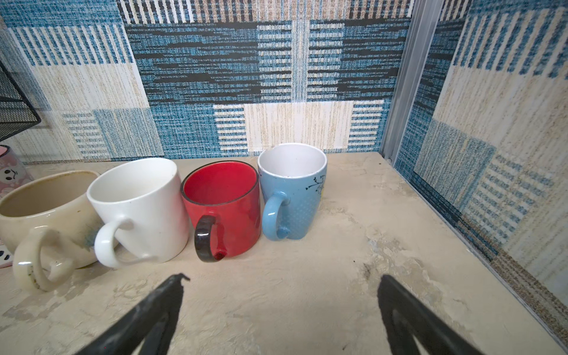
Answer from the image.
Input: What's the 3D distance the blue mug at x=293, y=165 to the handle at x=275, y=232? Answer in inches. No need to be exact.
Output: around 4 inches
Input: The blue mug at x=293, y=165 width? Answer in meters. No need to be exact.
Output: around 0.07 meters
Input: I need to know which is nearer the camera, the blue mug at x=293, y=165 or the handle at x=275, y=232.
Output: the handle
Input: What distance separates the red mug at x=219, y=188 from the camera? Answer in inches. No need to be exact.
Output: around 11 inches
